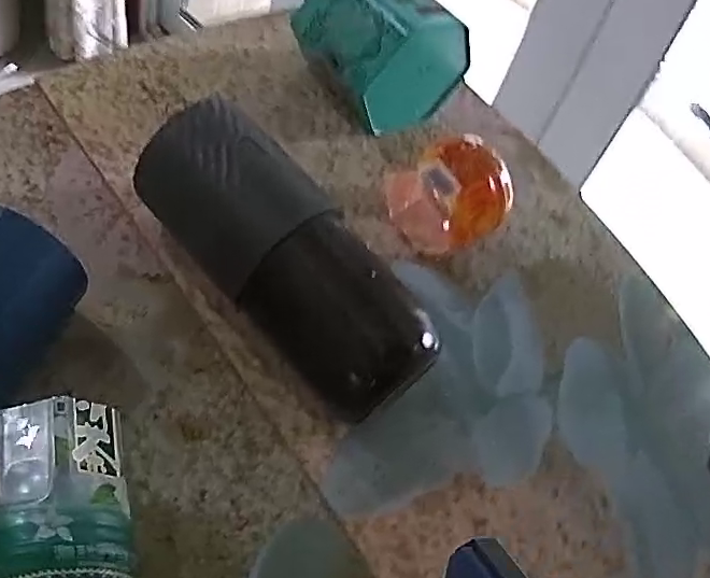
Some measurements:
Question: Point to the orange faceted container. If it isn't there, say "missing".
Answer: (451, 196)

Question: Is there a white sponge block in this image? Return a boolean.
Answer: false

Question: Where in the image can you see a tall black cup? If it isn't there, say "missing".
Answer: (289, 266)

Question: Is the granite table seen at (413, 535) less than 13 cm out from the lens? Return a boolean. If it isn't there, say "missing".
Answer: false

